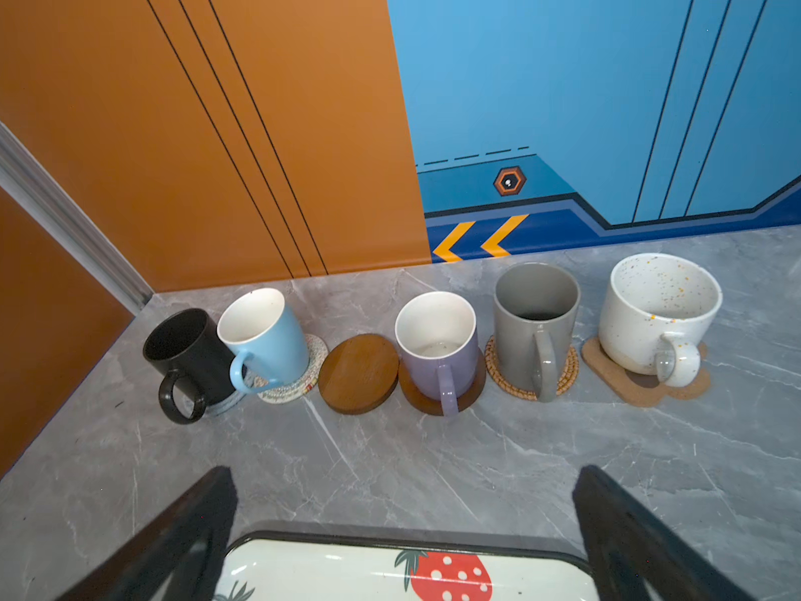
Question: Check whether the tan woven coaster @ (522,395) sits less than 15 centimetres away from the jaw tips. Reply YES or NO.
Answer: NO

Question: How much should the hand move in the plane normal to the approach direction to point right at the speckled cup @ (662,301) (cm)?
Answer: Right by 29.0 centimetres and down by 9.3 centimetres

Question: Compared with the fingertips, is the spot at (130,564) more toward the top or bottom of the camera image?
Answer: Bottom

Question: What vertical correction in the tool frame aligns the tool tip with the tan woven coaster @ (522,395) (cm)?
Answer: Down by 18.3 centimetres

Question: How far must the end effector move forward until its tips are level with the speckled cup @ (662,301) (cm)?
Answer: About 26.9 centimetres

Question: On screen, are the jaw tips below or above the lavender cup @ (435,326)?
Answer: Below

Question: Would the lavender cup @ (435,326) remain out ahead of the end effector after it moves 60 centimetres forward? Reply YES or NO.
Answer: NO

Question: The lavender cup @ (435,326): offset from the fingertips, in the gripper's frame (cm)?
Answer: Right by 3.5 centimetres, down by 12.5 centimetres and forward by 27.3 centimetres

